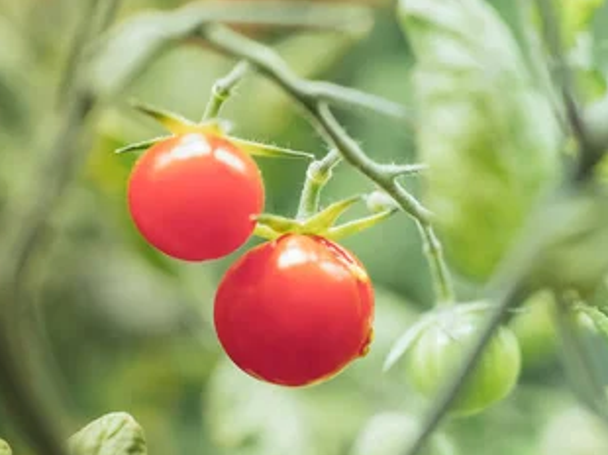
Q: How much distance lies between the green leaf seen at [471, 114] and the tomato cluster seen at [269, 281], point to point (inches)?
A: Close to 1.9 in.
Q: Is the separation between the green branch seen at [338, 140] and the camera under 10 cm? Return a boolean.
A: false
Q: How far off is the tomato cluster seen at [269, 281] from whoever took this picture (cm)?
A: That's 28.2 cm.
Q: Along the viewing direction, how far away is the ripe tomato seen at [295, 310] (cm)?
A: It's about 28.0 cm away.
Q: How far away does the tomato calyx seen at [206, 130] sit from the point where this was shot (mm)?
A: It's roughly 294 mm from the lens.
